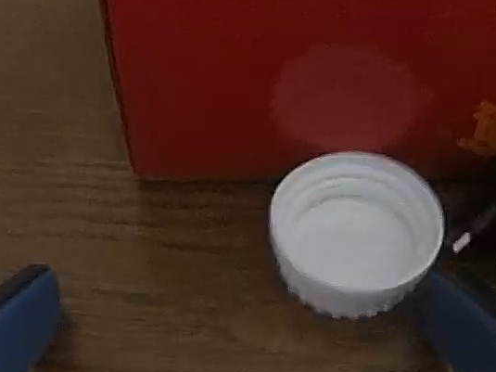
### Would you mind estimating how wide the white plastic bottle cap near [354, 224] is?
Somewhere near 0.040 meters.

